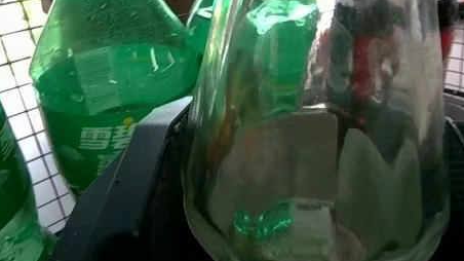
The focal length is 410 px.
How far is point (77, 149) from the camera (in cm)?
13.5
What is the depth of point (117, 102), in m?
0.130
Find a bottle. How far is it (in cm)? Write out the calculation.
Position in the image: (114, 58)
Endpoints: (33, 57), (172, 13)
Span in pixels = sqrt((172 - 33)^2 + (57 - 13)^2) = 146 px
True span ≈ 4.9 cm
Distance = focal length * true span / span in pixels = 410 * 4.9 / 146 = 13.8 cm
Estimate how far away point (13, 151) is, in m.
0.129
